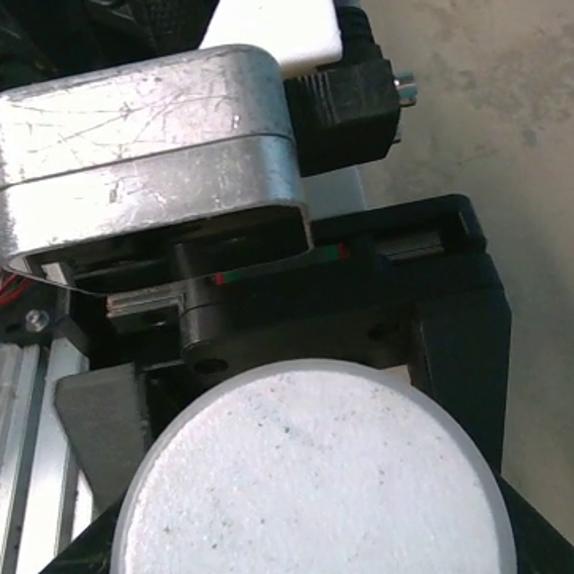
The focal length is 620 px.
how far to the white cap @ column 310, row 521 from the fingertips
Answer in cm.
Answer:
3.6
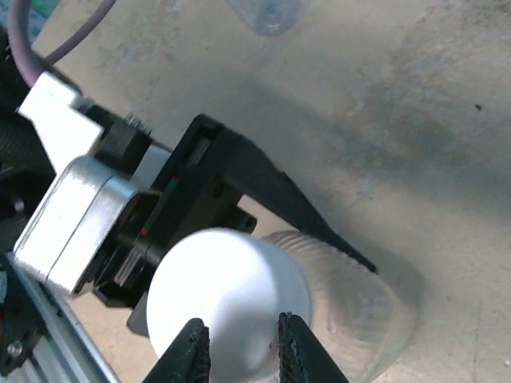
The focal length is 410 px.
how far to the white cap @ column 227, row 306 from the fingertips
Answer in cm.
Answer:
0.9
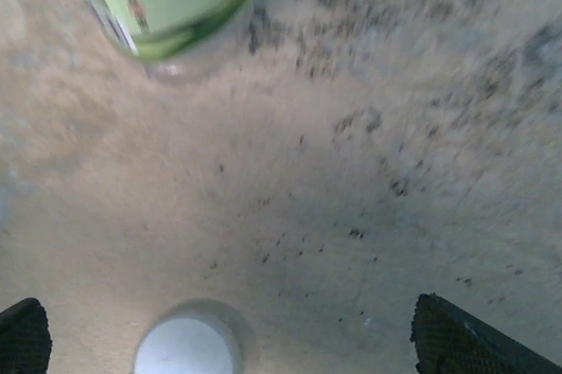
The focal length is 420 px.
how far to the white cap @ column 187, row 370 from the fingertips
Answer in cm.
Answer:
6.7
